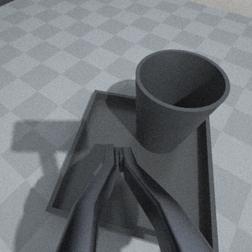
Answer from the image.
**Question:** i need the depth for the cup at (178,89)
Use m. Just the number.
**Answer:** 0.180

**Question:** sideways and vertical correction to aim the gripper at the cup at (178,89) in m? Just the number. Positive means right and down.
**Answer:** (+0.061, -0.046)

